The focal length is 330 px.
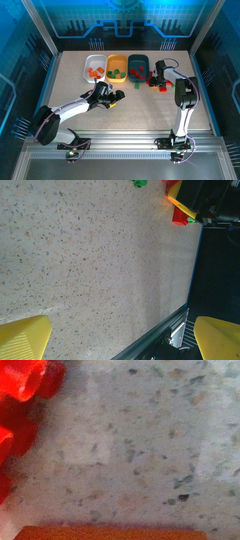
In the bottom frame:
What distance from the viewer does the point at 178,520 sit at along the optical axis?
90 millimetres

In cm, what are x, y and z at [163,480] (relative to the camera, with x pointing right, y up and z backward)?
(1.1, -0.8, -8.8)

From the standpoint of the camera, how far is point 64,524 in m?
0.09

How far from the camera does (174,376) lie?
0.08 metres

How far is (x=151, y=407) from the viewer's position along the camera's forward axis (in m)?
0.09

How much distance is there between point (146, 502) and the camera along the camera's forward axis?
0.09 meters

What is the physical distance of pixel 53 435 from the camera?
3.49 inches

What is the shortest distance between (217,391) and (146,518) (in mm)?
37

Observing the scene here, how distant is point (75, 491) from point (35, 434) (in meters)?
0.02

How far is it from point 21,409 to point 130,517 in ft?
0.13

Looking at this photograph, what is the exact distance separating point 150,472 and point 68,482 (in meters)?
0.02

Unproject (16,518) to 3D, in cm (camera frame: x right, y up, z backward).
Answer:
(-3.0, -2.0, -9.3)

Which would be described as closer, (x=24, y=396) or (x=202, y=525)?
(x=24, y=396)

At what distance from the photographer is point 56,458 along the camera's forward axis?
90 mm

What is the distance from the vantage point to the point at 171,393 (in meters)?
0.09

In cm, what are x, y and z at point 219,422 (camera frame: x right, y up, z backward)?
(2.5, 0.7, -8.5)

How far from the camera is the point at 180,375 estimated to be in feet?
0.28

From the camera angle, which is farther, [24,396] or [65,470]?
[65,470]

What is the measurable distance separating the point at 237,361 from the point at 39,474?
0.06 m
